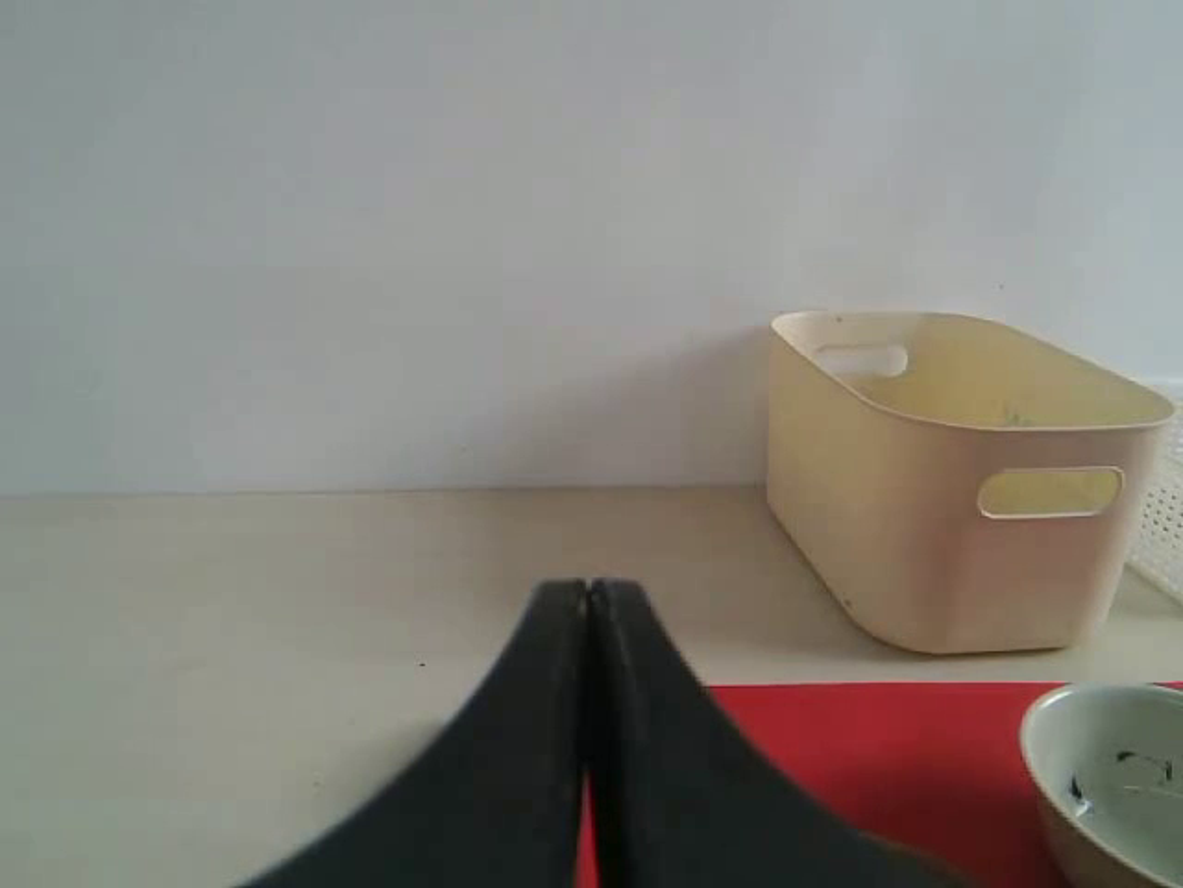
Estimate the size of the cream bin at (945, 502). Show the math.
Physical span ≈ 24.4 cm
Edge pixels: (765, 478), (1146, 490)
Span in pixels = √((1146 − 765)² + (490 − 478)²) = 381 px
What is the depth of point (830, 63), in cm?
59.8
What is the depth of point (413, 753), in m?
0.426
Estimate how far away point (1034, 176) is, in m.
0.638
